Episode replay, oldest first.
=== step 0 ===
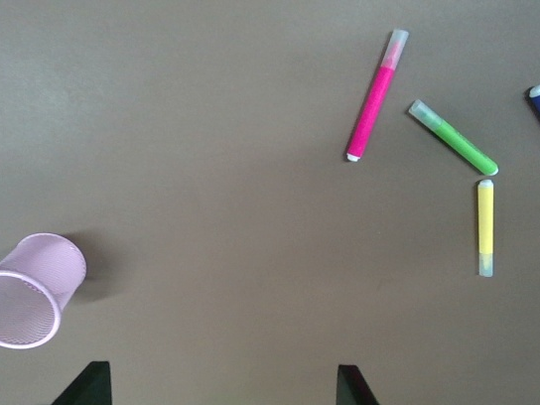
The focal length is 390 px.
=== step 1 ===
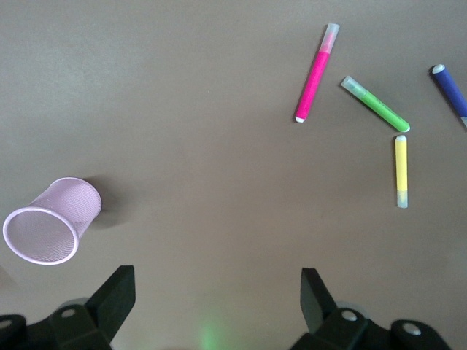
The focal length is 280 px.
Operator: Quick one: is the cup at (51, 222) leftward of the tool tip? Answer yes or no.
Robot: Yes
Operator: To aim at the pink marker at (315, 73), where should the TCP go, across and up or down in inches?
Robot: Right: 4.7 inches; up: 7.3 inches
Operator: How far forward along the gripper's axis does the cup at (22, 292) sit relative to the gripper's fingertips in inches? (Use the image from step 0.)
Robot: Roughly 11.1 inches
